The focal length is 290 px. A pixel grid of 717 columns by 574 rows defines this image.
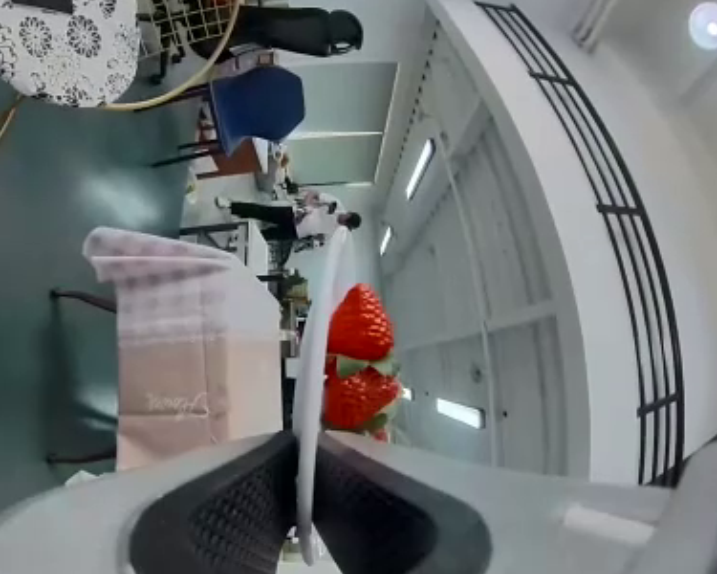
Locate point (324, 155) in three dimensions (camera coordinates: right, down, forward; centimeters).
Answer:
(-57.2, -240.1, 501.2)

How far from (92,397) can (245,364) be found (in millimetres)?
684

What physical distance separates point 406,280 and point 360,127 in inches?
116.05

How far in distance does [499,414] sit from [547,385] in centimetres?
75.7

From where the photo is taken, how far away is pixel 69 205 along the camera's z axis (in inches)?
27.22

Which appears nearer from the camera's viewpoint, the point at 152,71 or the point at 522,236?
the point at 152,71

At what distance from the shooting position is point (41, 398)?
517 millimetres

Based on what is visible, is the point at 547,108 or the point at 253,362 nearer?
the point at 253,362

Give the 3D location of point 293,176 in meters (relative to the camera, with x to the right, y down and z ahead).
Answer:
(-1.185, -2.107, 5.203)

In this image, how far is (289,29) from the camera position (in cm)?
106.8

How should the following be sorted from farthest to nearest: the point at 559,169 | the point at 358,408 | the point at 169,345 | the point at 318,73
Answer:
the point at 318,73 → the point at 559,169 → the point at 169,345 → the point at 358,408

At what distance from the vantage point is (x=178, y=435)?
21.05 inches

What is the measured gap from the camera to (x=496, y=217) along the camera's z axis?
2838 mm

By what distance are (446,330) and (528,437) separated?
1983 millimetres

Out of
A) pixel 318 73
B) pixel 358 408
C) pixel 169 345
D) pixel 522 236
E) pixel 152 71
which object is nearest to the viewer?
pixel 358 408

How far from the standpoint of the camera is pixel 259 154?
193.9 cm

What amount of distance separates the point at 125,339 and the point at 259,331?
0.408 meters

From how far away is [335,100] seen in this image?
429.5cm

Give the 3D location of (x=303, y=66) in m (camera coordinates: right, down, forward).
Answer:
(-0.690, -3.269, 3.620)

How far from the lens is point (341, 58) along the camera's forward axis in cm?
357.4

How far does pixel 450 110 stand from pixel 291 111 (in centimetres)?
269.2

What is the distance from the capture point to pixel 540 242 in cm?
191.2

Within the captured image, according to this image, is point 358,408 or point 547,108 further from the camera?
point 547,108
